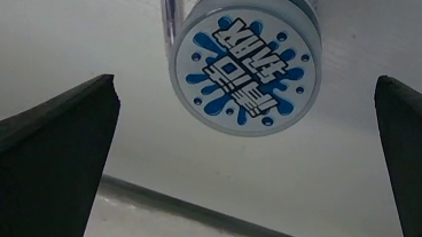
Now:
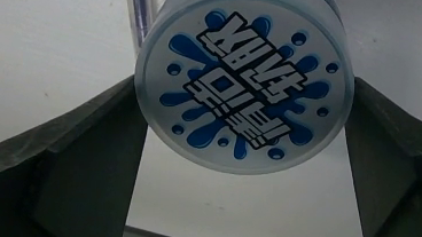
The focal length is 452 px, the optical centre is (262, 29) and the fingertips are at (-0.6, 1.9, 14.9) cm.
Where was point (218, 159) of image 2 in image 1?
[226, 125]
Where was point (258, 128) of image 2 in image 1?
[254, 102]
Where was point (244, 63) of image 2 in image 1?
[244, 53]
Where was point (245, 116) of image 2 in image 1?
[245, 92]
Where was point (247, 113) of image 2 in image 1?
[246, 90]
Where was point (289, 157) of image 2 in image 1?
[277, 124]
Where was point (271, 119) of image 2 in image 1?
[263, 95]
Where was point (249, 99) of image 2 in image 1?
[248, 79]
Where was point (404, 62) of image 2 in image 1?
[377, 55]
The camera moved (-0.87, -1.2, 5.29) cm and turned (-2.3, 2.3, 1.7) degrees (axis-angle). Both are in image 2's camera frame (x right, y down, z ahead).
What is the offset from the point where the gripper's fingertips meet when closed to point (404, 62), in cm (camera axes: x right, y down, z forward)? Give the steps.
In image 1: (377, 55)
Lens distortion: small
Without the rotation = (377, 55) rotated by (2.3, -2.3, -1.7) degrees = (358, 34)
Shift in x = 358 - 404 = -46 px
Pixels from centre = 358 - 262 = 96 px
Depth = (focal length · move right - pixels from centre · move ahead) / shift = (452 · (-0.87) - 96 · 5.29) / (-46) = (-393.24 - 507.84) / (-46) = -901.08 / (-46) = 19.6 cm
Right of the camera = (x - centre x) · depth / focal length = (404 - 262) · 19.6 / 452 = 6.2 cm
Down from the camera = (y - centre y) · depth / focal length = (62 - 29) · 19.6 / 452 = 1.4 cm
From the fingertips = (right, down, depth) - fingertips = (6.2, 1.4, 19.6) - (-0.6, 1.9, 14.9) = (6.8, -0.5, 4.7) cm
Between the fingers? no
